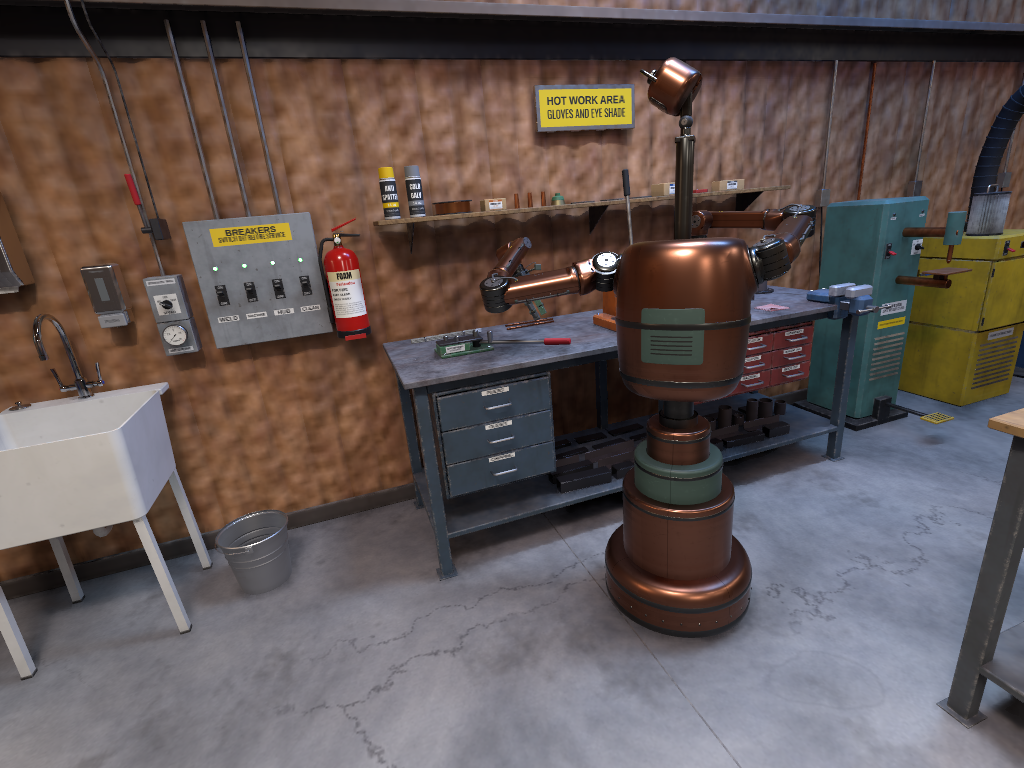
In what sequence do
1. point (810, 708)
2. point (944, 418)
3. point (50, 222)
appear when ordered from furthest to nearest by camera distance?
point (944, 418), point (50, 222), point (810, 708)

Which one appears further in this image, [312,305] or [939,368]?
[939,368]

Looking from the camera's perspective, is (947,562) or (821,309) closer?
(947,562)

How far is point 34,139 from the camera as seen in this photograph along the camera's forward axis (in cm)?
187.6

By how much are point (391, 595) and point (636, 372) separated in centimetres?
133.9

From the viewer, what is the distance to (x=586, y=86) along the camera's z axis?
2459 mm

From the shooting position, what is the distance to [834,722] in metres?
1.42

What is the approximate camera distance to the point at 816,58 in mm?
2868

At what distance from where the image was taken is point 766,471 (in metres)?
2.73

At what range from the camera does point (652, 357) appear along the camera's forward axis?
5.004 ft

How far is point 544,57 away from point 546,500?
2049 mm

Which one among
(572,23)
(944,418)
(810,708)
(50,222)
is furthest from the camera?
(944,418)

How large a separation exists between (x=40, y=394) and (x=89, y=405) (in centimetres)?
26.8

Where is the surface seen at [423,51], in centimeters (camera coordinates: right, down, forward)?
(-38.4, -144.2, 220.7)

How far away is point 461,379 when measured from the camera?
188.9 centimetres

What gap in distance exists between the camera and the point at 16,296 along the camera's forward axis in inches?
78.38

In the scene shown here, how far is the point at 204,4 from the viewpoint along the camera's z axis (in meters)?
1.81

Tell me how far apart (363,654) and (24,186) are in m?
2.14

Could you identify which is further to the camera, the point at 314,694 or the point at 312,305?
the point at 312,305

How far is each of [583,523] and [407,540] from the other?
33.02 inches

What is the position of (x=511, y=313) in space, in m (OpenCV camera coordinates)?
(-0.003, -0.372, 2.687)

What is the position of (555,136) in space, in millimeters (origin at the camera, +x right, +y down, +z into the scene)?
(215, -1221, 2511)

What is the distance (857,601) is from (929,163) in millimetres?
3145
